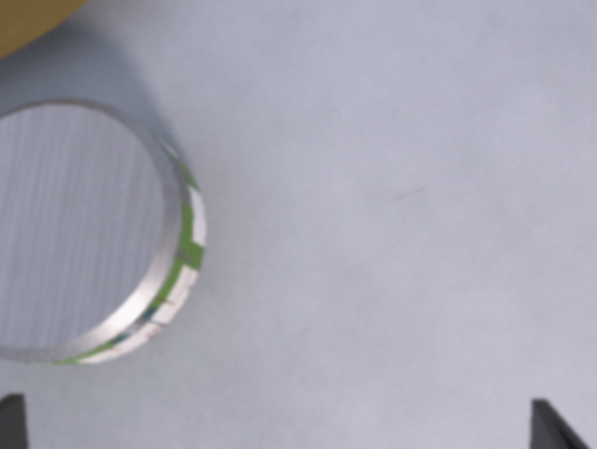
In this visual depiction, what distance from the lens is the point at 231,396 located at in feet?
0.846

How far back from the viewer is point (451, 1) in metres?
0.272

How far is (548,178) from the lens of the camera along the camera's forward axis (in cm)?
25.3

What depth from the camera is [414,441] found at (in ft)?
0.801

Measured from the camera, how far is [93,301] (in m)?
0.236

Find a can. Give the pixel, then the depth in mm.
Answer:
(60,235), 242 mm

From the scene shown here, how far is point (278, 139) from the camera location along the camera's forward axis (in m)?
0.273

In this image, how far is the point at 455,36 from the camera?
0.269m

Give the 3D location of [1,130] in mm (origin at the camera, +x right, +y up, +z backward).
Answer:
(-95, 31, -253)

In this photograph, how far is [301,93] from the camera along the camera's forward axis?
27.5cm
